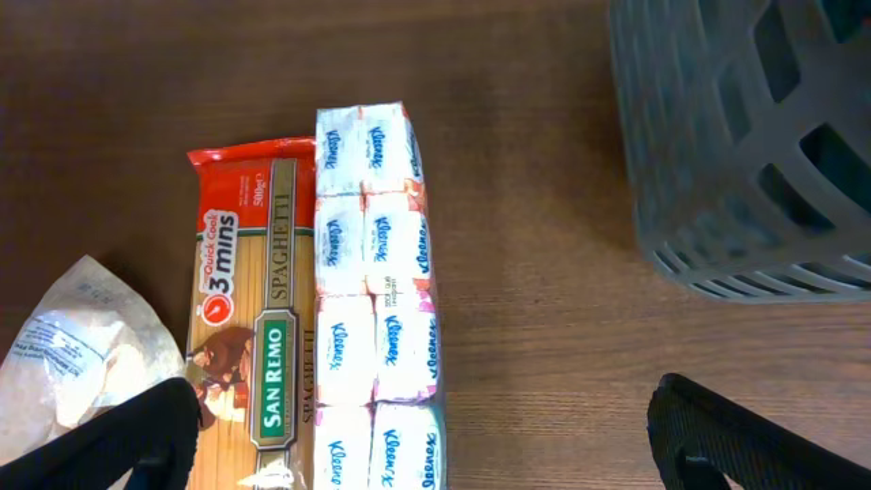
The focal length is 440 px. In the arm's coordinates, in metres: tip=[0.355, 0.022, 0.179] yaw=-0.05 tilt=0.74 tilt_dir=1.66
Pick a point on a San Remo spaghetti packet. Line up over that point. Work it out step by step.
San Remo spaghetti packet: pixel (252, 300)
Where the gripper would land: (474, 382)
Offset right in the image ≈ -0.133 m
Offset up in the image ≈ 0.047 m
Image right, in the arm's axes = (cos(yaw), sin(yaw)) = (cos(-0.05), sin(-0.05)) = (0.999, -0.050)
Image up, in the arm's axes = (-sin(yaw), cos(yaw)) = (0.050, 0.999)
Move = offset right × image right + offset up × image up = -0.133 × (0.999, -0.050) + 0.047 × (0.050, 0.999) = (-0.131, 0.054) m
New position = tip + move = (0.355, 0.022) + (-0.131, 0.054) = (0.224, 0.076) m
Distance to move = √((-0.131)² + 0.054²) = 0.142 m
Lined up to begin with (within 0.02 m)? 0.142 ≥ 0.02, so no
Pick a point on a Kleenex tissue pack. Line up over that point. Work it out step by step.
Kleenex tissue pack: pixel (379, 421)
Where the gripper would land: (474, 382)
Offset right in the image ≈ -0.042 m
Offset up in the image ≈ -0.016 m
Image right, in the arm's axes = (cos(yaw), sin(yaw)) = (cos(-0.05), sin(-0.05)) = (0.999, -0.050)
Image up, in the arm's axes = (-sin(yaw), cos(yaw)) = (0.050, 0.999)
Move = offset right × image right + offset up × image up = -0.042 × (0.999, -0.050) + (-0.016) × (0.050, 0.999) = (-0.043, -0.014) m
New position = tip + move = (0.355, 0.022) + (-0.043, -0.014) = (0.312, 0.008) m
Distance to move = √((-0.043)² + (-0.014)²) = 0.045 m
Lined up to begin with (within 0.02 m)? 0.045 ≥ 0.02, so no
